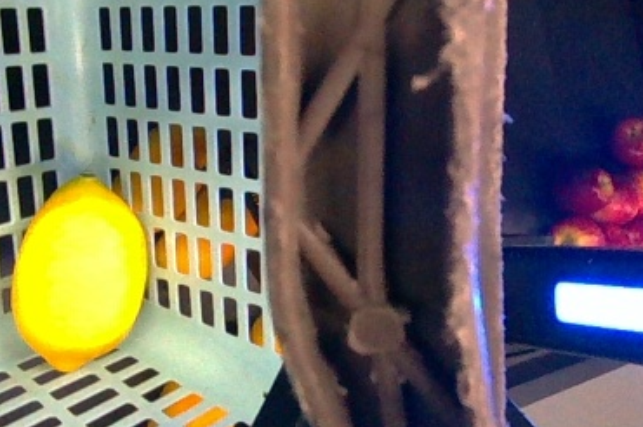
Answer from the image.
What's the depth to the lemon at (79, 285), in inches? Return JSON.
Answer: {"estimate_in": 12.7}
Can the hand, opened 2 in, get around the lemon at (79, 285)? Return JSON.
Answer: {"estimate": false}
